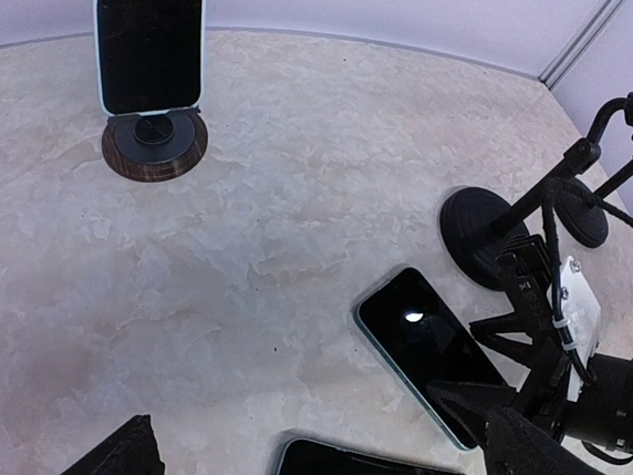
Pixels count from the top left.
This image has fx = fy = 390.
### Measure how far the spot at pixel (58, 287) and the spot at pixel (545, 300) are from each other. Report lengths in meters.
0.308 meters

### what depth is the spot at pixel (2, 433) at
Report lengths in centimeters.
16.9 centimeters

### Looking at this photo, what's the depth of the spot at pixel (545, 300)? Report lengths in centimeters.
18.8 centimeters

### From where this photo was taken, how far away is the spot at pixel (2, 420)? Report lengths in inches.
6.8 inches

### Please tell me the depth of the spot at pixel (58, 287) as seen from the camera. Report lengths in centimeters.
22.9 centimeters

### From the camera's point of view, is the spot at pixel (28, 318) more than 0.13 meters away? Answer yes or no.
yes

